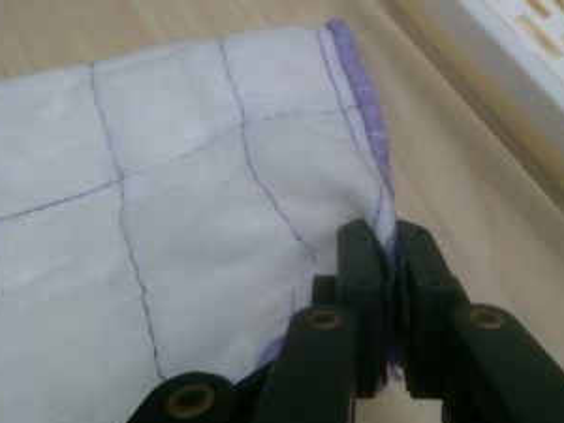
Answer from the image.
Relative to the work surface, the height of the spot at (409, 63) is 0.0 centimeters.
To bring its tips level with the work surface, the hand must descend 2.6 centimeters.
